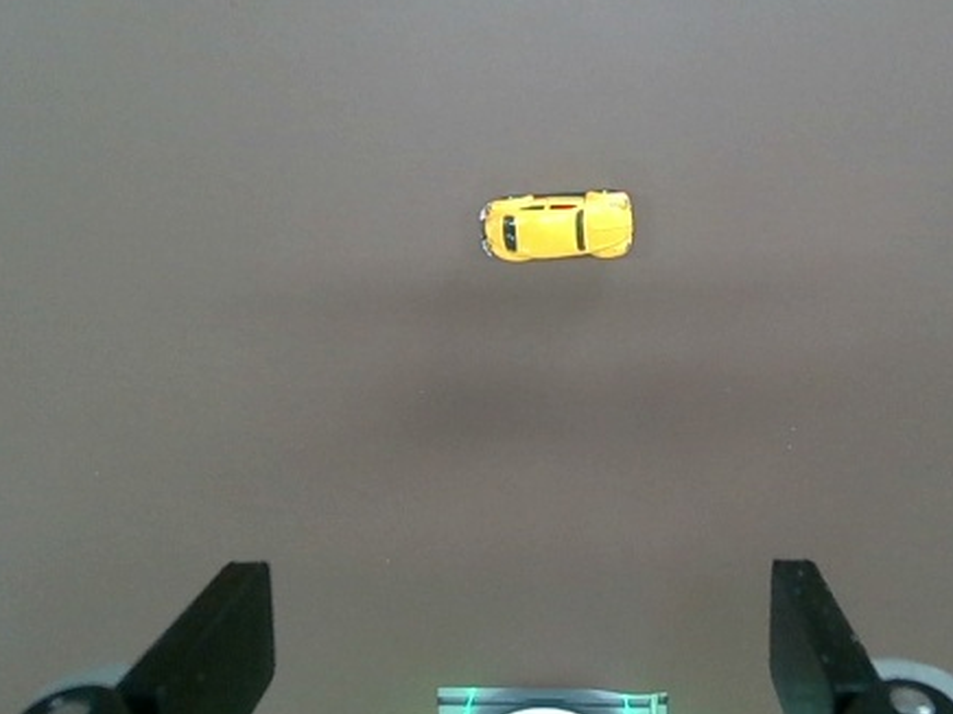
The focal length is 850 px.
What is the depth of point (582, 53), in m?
0.602
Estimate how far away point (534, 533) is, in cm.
68.3
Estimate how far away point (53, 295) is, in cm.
64.3
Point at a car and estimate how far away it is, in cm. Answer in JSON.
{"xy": [558, 230], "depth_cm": 59.5}
